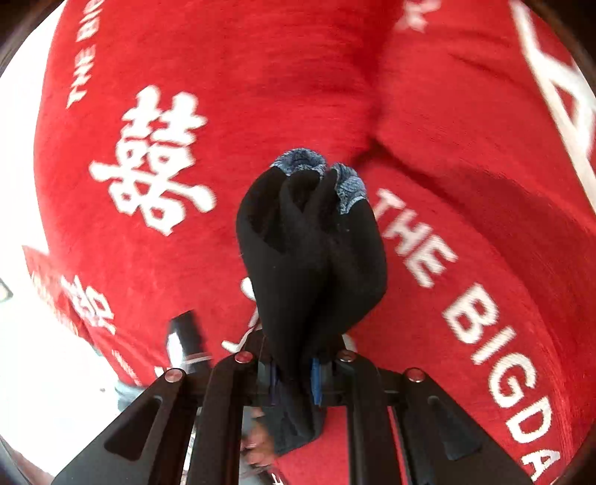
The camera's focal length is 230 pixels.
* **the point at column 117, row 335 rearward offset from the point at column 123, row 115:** 253 mm.
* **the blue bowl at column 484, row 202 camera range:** Can't see any blue bowl.
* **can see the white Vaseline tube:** No.
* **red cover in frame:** Yes.
